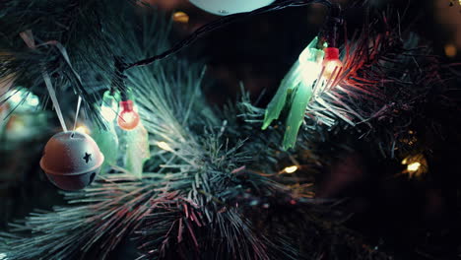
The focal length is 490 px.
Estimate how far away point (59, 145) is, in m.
0.293
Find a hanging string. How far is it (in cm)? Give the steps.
Location: (47, 79)
Edges: (30, 30), (74, 130)
Apparent size = √((74 − 30)² + (130 − 30)²) = 109 px
Physical size ≈ 6.0 cm
Distance from the camera = focal length × physical size ÷ apparent size = 490 × 6.0 ÷ 109 = 27.0 cm
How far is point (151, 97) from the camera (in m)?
0.379
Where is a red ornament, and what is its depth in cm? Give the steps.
Location: (331, 63)
Edges: (332, 47), (332, 79)
Apparent size = 79 − 47 = 32 px
Physical size ≈ 1.9 cm
Distance from the camera = focal length × physical size ÷ apparent size = 490 × 1.9 ÷ 32 = 29.1 cm
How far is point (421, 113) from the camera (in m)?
0.306
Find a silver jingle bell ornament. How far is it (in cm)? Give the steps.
Location: (71, 160)
Edges: (40, 162), (103, 158)
Apparent size = √((103 − 40)² + (162 − 158)²) = 63 px
Physical size ≈ 3.8 cm
Distance from the camera = focal length × physical size ÷ apparent size = 490 × 3.8 ÷ 63 = 29.6 cm
